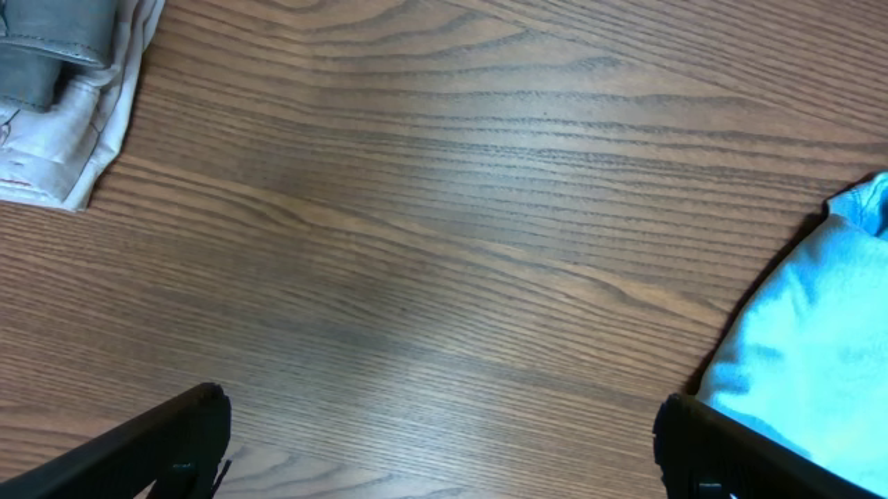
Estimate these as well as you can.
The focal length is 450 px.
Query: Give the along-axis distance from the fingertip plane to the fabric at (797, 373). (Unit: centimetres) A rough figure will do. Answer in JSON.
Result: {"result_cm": 15}
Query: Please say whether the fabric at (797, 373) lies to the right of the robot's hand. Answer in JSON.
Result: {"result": true}
